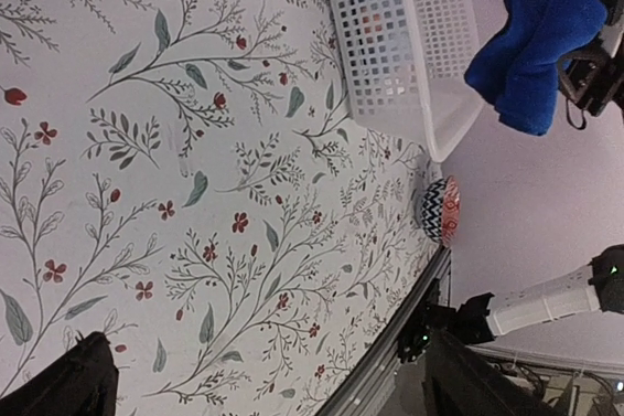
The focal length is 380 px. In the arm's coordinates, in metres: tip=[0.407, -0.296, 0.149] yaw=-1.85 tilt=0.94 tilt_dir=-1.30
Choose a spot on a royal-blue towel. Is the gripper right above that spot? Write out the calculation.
Royal-blue towel: at (573, 17)
Where the gripper would land: (74, 257)
Offset right in the picture ≈ 0.275 m
Offset up in the picture ≈ 0.176 m
Picture right, in the arm's axes = (cos(yaw), sin(yaw)) = (cos(-1.85), sin(-1.85)) = (-0.276, -0.961)
Picture up, in the arm's axes = (-sin(yaw), cos(yaw)) = (0.961, -0.276)
Move = offset right · picture right + offset up · picture up = 0.275 · (-0.276, -0.961) + 0.176 · (0.961, -0.276) = (0.093, -0.313) m
New position = tip + move = (0.407, -0.296) + (0.093, -0.313) = (0.500, -0.609) m
Length of the move = √(0.093² + (-0.313)²) = 0.327 m
Lined up (within 0.02 m)? 0.327 ≥ 0.02, so no
